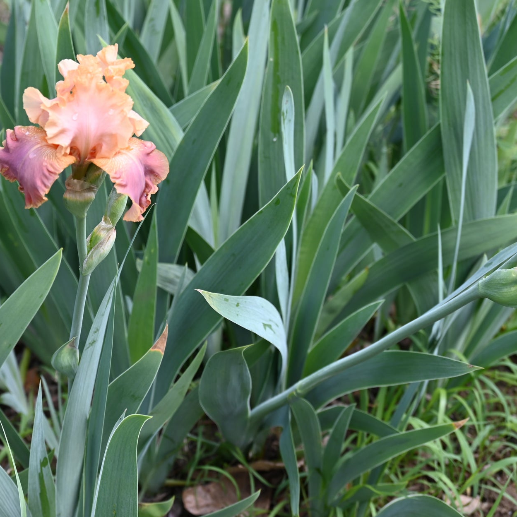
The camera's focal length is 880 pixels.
Tell me the distance from the camera to the ruffled petal located at (88, 106).
Answer: approximately 22.7 inches
What depth would a depth sensor at the camera report for the flower stem located at (364, 353)?
Answer: approximately 27.4 inches
Depth of the flower bud located at (99, 246) from the viewer?
Answer: approximately 23.3 inches
What's the z-distance of the point at (465, 10) from the camera?
Answer: approximately 33.2 inches
In three-dimensional space, how far apart are the point at (33, 159) and the ruffled petal located at (88, 106)?
Answer: approximately 2.0 inches
camera to the point at (392, 270) distance pls
Answer: approximately 35.2 inches
